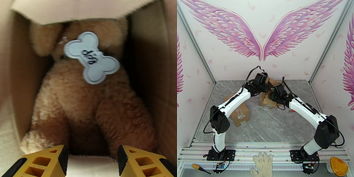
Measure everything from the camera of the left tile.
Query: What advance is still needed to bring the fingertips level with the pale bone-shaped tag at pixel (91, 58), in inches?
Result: 2.4 in
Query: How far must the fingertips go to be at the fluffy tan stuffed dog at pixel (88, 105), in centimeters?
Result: 4.3 cm
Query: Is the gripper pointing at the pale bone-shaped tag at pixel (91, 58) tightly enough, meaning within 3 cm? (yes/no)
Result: no
